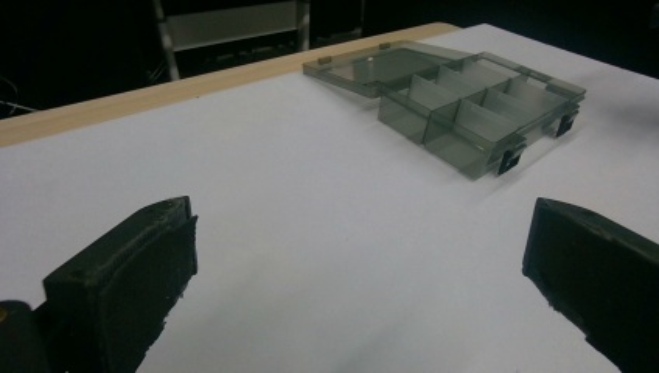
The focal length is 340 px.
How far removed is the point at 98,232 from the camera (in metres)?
0.235

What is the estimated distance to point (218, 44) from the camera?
1.936 m

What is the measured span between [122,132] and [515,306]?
1.175 feet

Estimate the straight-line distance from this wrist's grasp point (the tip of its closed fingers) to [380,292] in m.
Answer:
0.120

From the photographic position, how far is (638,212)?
11.36 inches

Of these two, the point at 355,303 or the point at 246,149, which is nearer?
the point at 355,303

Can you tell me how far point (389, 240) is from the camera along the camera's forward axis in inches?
9.72

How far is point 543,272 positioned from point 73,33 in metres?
1.440

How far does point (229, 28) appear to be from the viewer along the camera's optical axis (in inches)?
65.38

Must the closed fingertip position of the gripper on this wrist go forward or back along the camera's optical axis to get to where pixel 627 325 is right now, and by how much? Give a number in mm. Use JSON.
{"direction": "back", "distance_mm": 49}

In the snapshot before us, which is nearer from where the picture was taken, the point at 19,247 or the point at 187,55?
the point at 19,247

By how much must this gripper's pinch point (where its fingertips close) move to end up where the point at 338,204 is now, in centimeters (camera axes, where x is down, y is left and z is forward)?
(0.7, 0.3, 15.8)

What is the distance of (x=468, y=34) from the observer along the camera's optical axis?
61.0cm

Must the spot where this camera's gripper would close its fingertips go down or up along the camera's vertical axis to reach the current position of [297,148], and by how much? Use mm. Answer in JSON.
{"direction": "up", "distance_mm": 44}

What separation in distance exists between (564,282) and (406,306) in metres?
0.143

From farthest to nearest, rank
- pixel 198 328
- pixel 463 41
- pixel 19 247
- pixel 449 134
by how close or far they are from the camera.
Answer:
pixel 463 41, pixel 449 134, pixel 19 247, pixel 198 328

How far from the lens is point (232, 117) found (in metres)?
0.353

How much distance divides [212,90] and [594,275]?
16.18 inches

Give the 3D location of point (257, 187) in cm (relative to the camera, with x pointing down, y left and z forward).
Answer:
(0.1, 6.0, 27.9)

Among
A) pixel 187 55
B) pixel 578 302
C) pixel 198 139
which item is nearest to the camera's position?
pixel 578 302

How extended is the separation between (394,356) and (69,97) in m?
1.434

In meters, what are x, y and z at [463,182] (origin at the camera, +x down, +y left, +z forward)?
(-0.004, -0.120, 0.301)

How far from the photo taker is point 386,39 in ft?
1.913

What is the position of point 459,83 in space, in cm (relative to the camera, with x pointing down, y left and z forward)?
(-11.7, -14.6, 37.9)

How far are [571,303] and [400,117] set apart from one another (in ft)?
0.931

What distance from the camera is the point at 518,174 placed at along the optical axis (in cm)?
31.6
